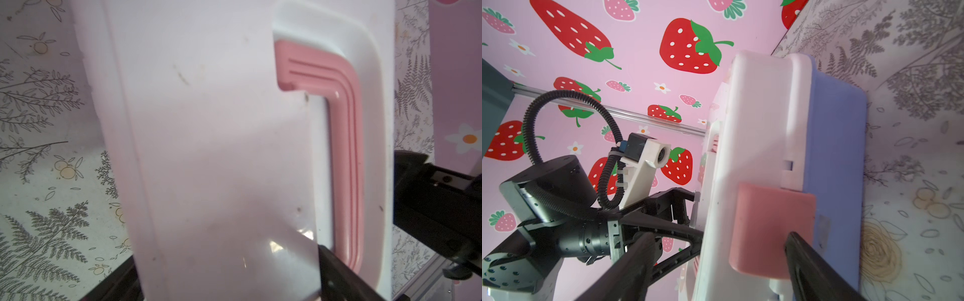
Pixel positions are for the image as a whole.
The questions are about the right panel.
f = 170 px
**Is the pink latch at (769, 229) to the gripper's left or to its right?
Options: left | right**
right

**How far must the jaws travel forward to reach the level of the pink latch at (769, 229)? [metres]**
0.009 meters.

